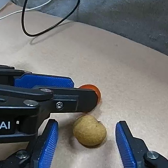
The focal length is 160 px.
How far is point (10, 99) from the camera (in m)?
0.068
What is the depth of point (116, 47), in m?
0.207
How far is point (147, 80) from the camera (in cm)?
16.9
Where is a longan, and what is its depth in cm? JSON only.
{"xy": [89, 133], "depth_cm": 12.1}
